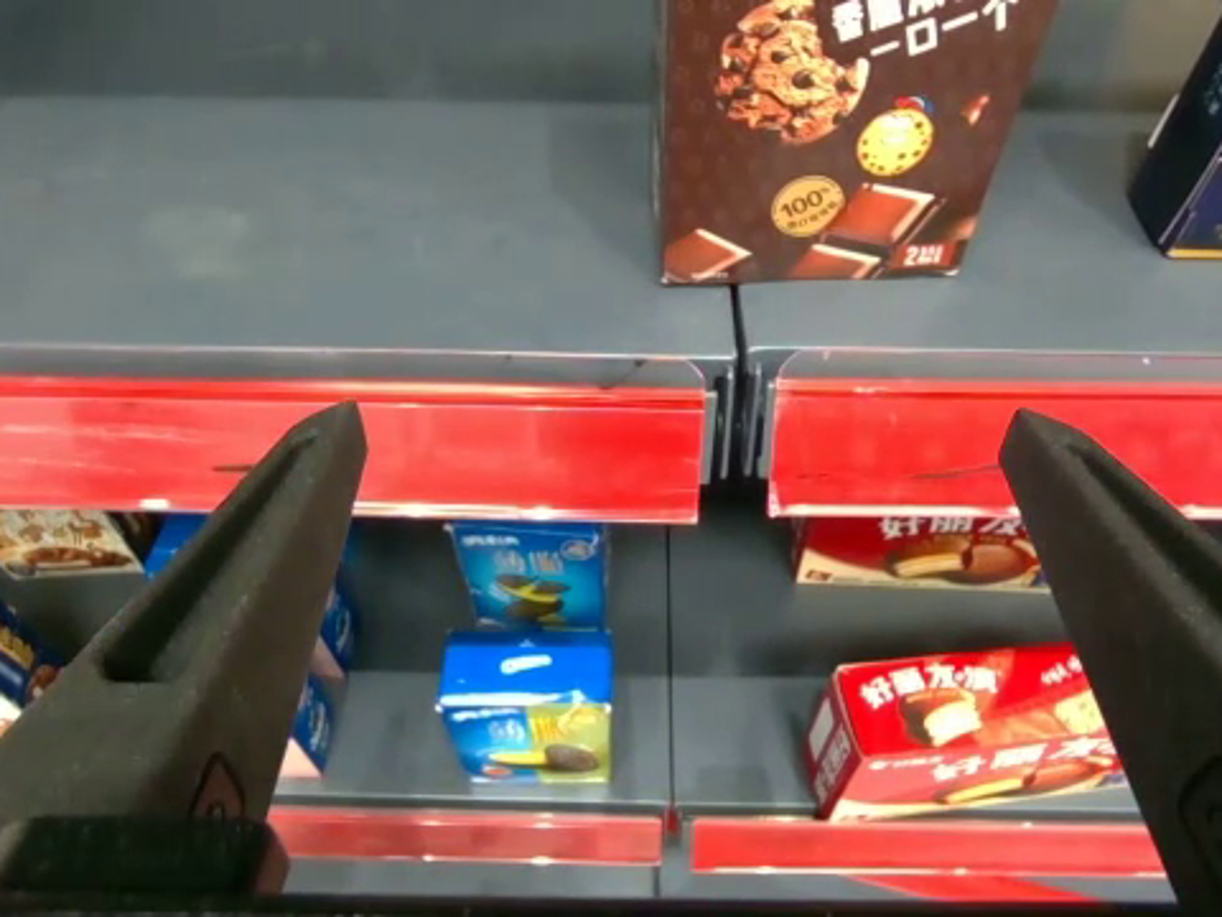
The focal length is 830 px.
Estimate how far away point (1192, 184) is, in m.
0.255
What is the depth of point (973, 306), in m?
0.251
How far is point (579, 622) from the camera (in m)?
0.621
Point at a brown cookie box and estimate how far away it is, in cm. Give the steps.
Pixel: (854, 128)
Endpoints: (658, 142), (1004, 142)
Size in pixels = 1004 - 658 = 346 px
Actual size: about 9.7 cm
Distance = focal length * actual size / size in pixels = 830 * 9.7 / 346 = 23.3 cm
